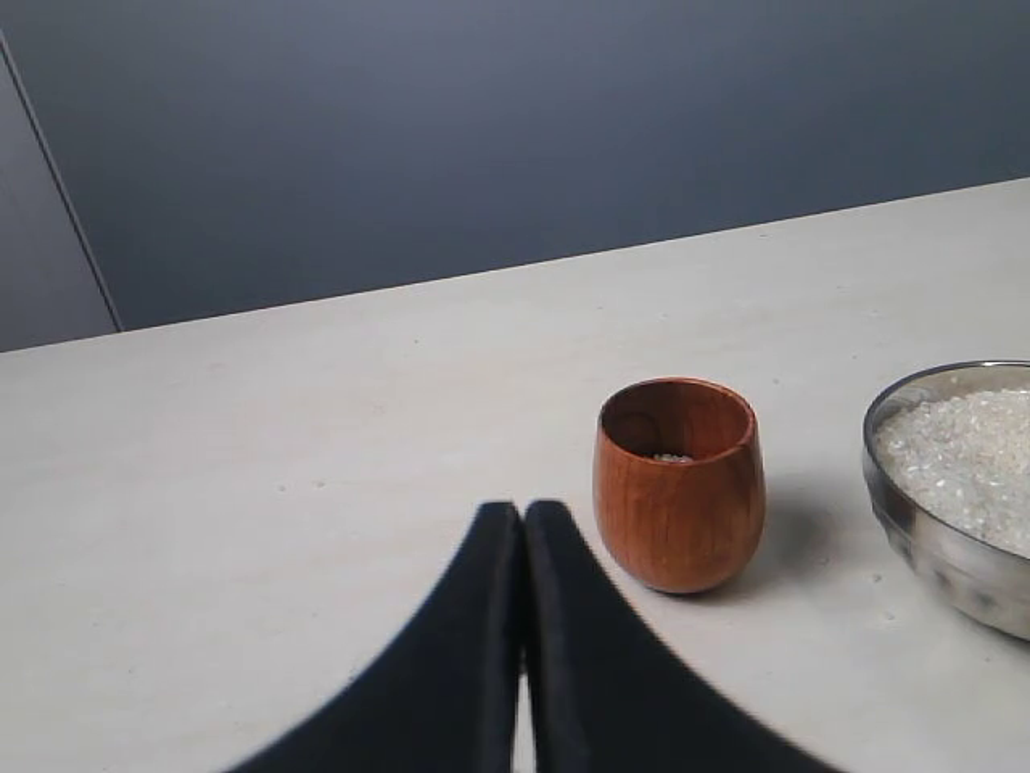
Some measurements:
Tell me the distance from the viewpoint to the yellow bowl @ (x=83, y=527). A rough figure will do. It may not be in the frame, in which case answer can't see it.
can't see it
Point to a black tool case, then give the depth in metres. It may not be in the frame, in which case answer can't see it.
can't see it
Find a bowl. Give the pixel, then the depth in metres. It may not be in the frame, in which case answer can't see it.
(x=942, y=546), 0.29 meters
